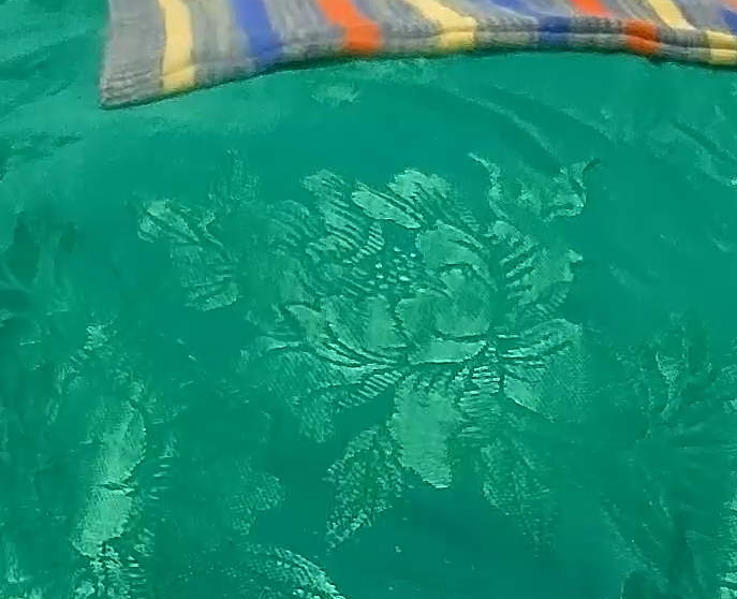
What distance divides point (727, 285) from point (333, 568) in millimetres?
105

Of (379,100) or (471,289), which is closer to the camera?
(471,289)

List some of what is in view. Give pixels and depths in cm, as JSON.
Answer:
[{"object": "green bedspread", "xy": [413, 338], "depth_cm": 12.6}]

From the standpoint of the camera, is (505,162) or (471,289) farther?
(505,162)

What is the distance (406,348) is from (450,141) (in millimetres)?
66

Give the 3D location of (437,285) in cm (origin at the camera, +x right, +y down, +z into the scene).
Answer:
(1.4, -0.3, 13.5)

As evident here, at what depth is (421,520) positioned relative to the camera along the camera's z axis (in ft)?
0.336

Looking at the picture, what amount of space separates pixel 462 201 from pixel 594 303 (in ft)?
0.130

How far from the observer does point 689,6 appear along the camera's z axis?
21.2 cm

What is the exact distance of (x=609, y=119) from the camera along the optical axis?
0.567 ft

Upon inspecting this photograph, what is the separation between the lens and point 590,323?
0.127m

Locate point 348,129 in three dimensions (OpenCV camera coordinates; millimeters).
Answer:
(-6, -45, 171)

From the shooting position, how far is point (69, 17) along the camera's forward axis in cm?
24.7

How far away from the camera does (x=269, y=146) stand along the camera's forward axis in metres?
0.168

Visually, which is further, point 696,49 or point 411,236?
point 696,49

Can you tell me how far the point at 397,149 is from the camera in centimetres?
16.4

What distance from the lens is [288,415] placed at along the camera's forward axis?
0.116m

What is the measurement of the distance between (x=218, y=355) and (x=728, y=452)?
9.9 cm
